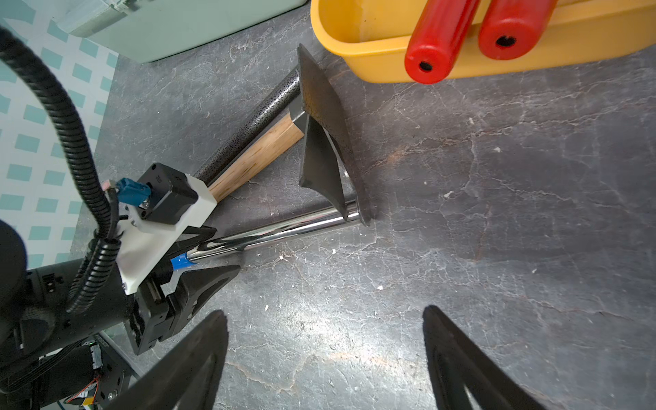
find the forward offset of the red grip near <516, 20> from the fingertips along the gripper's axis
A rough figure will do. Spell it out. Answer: six centimetres
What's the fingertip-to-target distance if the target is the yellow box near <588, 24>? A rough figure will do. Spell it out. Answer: twenty centimetres
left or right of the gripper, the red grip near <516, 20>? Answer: right
